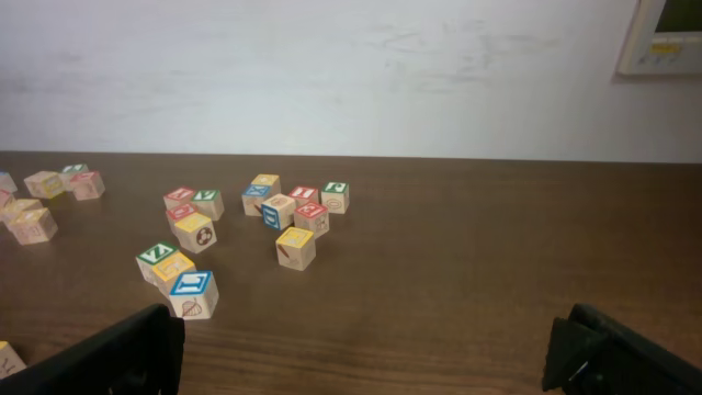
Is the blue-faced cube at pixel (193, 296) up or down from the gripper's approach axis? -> Down
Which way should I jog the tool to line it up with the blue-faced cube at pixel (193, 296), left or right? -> Left
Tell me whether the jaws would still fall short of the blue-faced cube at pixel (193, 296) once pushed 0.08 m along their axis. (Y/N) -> Y
